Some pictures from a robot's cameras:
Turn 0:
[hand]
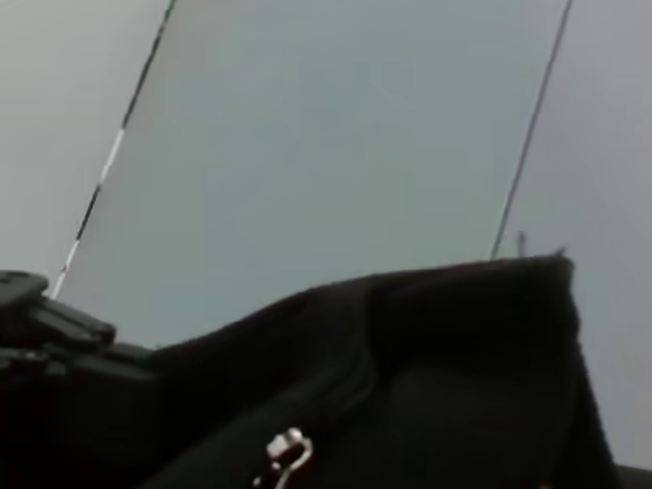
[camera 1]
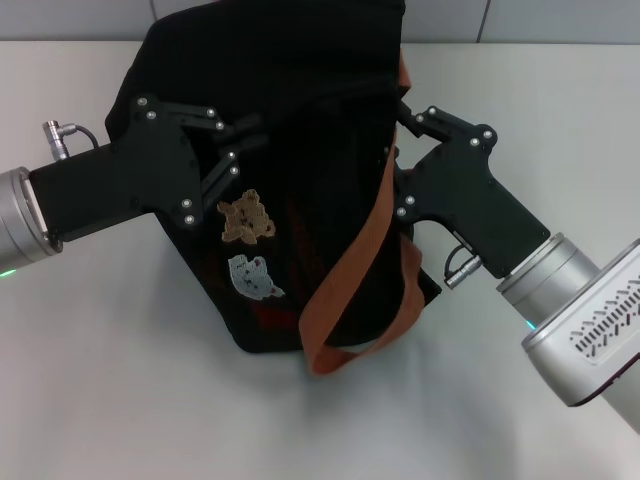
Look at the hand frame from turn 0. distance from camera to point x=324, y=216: 75.0cm
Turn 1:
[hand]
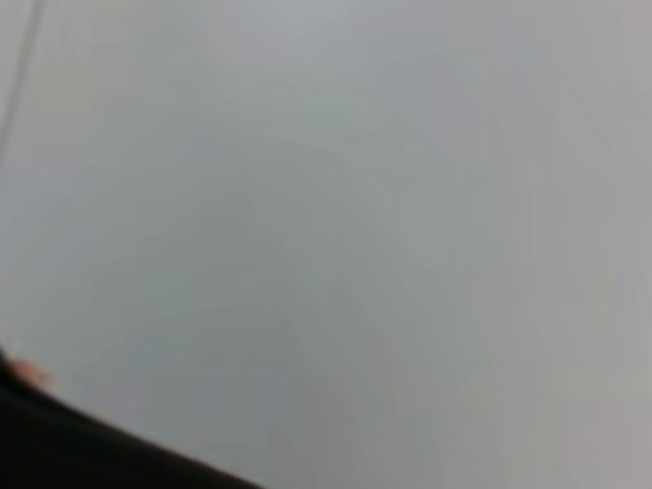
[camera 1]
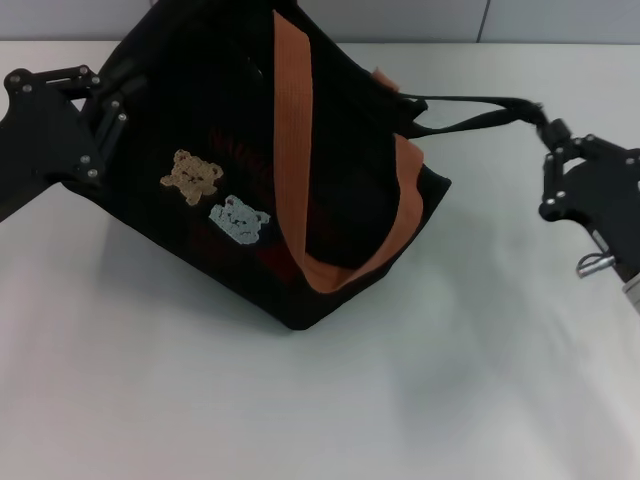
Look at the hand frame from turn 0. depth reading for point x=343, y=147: 76.2cm
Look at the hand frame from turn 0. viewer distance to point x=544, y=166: 65.5cm
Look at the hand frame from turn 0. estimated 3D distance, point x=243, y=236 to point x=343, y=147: 11.1cm
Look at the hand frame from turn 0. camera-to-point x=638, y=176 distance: 61.6cm
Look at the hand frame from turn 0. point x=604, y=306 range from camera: 60.0cm
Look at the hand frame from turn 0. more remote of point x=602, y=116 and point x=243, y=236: Point x=243, y=236
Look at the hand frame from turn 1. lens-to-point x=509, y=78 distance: 53.7cm
